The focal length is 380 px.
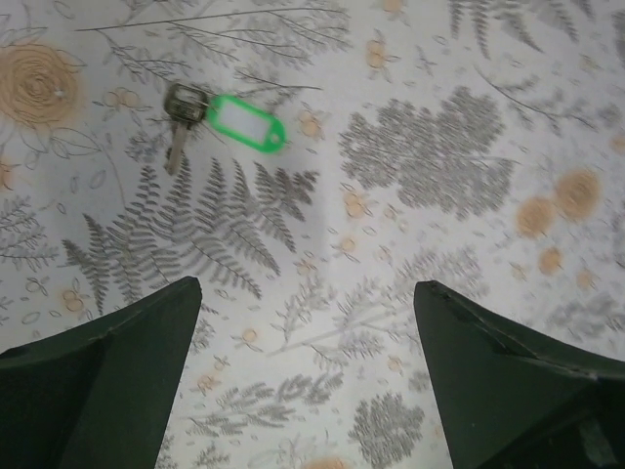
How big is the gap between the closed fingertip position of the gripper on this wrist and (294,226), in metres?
0.101

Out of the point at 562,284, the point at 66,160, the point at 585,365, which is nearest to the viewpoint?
the point at 585,365

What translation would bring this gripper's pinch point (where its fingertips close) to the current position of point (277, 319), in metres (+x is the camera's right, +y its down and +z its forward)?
(-0.021, 0.035, 0.103)

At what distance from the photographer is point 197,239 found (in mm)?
234

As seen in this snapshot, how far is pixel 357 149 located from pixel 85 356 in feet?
0.671

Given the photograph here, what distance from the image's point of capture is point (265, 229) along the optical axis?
0.242 metres

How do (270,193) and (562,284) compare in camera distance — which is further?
(562,284)

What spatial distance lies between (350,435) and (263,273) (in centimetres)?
13.9

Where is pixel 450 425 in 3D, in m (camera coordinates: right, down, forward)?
(0.041, 0.056, 0.114)

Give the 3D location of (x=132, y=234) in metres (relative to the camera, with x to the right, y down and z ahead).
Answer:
(-0.109, -0.003, 0.226)

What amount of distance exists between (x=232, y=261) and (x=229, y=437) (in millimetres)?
122

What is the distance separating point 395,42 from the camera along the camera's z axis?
0.797 feet

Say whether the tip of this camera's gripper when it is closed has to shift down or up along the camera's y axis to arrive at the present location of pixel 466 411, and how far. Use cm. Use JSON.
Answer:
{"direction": "down", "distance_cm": 2.8}

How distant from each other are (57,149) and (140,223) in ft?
0.195

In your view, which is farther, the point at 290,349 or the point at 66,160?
the point at 290,349

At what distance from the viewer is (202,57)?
0.723ft

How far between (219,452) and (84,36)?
0.269 metres

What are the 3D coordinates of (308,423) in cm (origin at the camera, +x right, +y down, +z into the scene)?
(-0.5, 13.1, 26.9)

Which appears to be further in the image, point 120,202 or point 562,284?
point 562,284

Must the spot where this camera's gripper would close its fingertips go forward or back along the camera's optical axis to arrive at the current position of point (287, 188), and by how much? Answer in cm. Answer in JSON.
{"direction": "forward", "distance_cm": 9.2}

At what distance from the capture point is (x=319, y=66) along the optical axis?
0.235 metres

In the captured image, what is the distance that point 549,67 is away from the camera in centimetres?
26.9

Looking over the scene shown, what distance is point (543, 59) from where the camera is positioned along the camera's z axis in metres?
0.267

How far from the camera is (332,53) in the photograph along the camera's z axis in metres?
0.236

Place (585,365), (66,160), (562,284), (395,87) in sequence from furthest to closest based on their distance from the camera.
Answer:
(562,284)
(395,87)
(66,160)
(585,365)

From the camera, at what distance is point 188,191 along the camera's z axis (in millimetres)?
229

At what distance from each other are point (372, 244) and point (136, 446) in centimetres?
19.0
